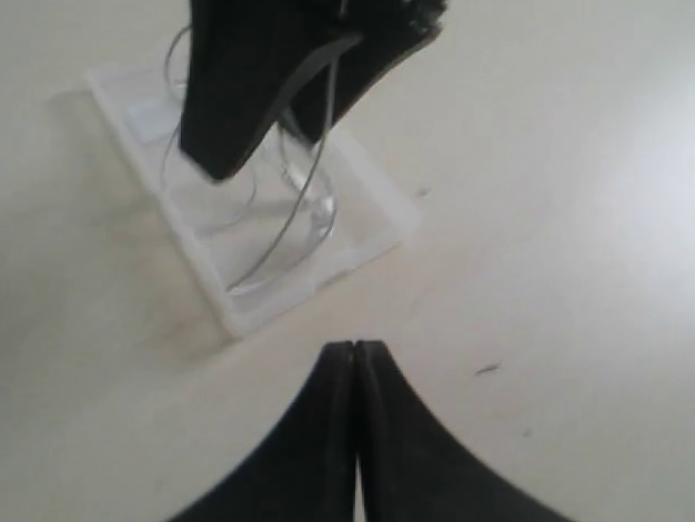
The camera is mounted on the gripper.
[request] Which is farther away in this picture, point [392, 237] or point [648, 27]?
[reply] Point [648, 27] is deeper.
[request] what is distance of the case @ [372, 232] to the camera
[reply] It's roughly 0.304m from the lens.
